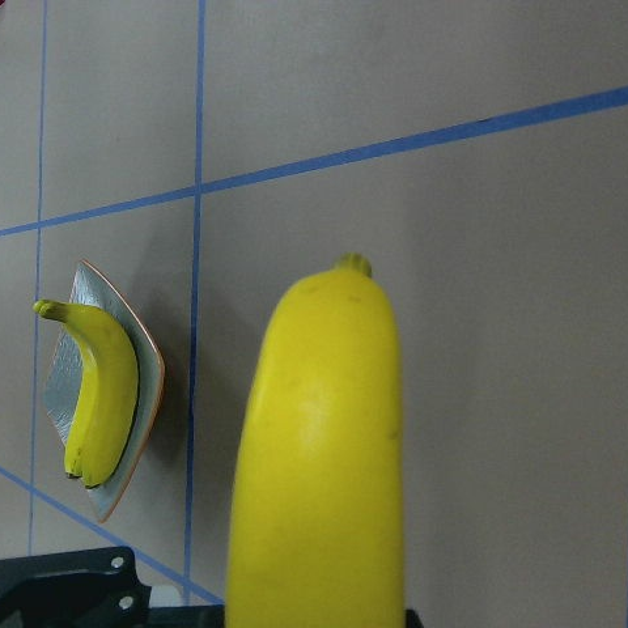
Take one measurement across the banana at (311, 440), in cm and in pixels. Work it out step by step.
True size ≈ 3.4 cm
Edges: (241, 440), (401, 440)
Size in pixels = 401 - 241 = 160 px
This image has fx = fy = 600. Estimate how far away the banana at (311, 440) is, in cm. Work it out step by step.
Distance from the camera = focal length · true size / size in pixels = 600 · 3.4 / 160 = 12.8 cm
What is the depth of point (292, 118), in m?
0.510
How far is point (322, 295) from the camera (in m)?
0.147
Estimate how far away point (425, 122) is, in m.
0.413
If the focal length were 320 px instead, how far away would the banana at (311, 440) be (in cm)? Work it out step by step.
Distance from the camera = focal length · true size / size in pixels = 320 · 3.4 / 160 = 6.8 cm
